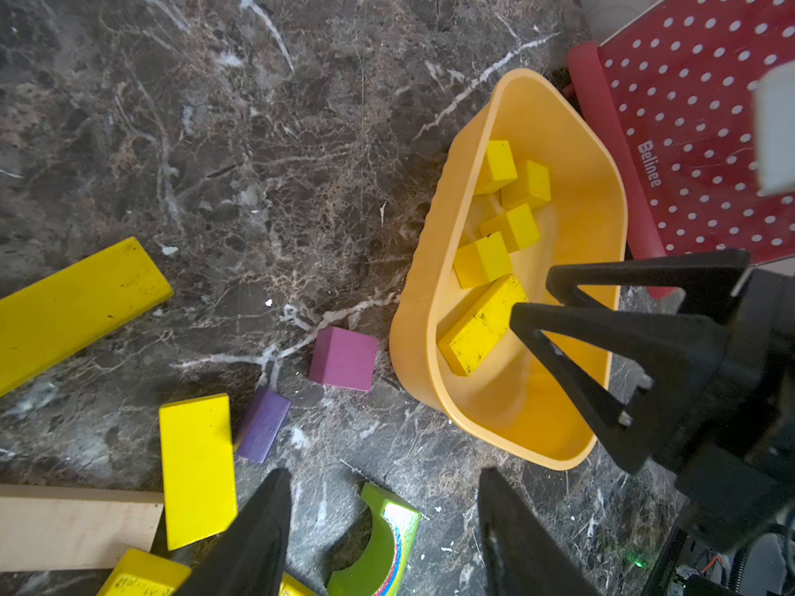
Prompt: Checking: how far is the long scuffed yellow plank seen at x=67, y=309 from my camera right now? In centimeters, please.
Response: Around 14.3cm.

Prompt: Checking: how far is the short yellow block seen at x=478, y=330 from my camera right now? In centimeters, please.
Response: Around 25.3cm.

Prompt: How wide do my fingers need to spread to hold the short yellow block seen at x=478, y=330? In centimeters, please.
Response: I'd put it at 3.4cm.

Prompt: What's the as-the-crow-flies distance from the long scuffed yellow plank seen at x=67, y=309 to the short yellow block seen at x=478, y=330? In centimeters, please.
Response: They're about 23.5cm apart.

